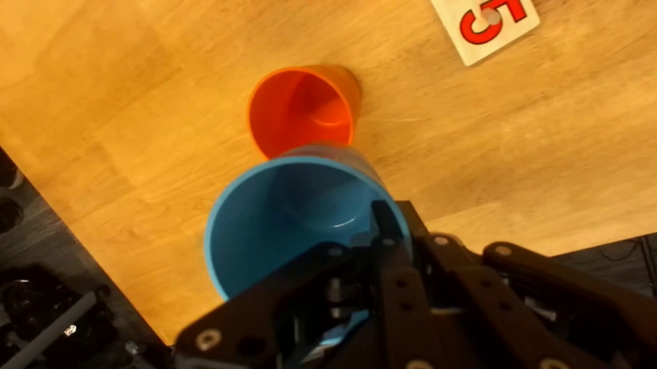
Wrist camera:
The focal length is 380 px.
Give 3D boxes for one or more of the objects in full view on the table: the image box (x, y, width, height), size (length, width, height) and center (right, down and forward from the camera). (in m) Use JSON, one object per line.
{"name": "orange plastic cup", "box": [248, 65, 113, 93], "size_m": [0.077, 0.072, 0.084], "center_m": [-0.012, -0.061, 0.294]}

